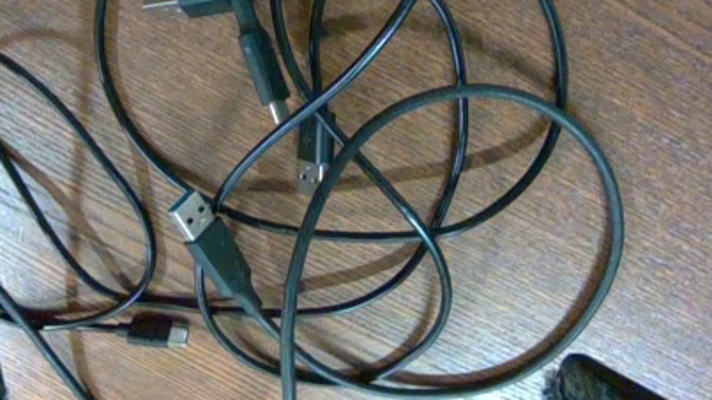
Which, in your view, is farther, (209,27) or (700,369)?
(700,369)

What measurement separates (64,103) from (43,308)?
3.40 inches

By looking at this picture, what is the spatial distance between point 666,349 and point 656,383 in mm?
14

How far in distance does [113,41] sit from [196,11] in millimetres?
36

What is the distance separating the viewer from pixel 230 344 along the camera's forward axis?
22.0 centimetres

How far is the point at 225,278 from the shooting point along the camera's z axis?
0.19m

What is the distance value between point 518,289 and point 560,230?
26 mm

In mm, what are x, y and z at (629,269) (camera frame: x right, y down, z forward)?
(94, 24, 211)

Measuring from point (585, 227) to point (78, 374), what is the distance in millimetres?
206

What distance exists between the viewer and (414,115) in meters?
0.20

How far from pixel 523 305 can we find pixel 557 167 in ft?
0.17

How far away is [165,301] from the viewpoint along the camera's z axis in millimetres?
220

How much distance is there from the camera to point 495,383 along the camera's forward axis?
0.736 feet

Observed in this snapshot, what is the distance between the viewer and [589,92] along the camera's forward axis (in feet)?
0.64

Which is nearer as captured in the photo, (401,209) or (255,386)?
(401,209)

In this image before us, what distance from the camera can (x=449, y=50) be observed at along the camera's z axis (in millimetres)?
192

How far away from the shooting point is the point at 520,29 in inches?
7.46

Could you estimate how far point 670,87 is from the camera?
0.636ft

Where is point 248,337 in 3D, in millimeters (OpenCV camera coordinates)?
(-43, 54, 224)

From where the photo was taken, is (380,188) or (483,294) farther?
(483,294)

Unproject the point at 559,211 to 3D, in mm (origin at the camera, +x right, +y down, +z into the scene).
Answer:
(69, 4, 206)
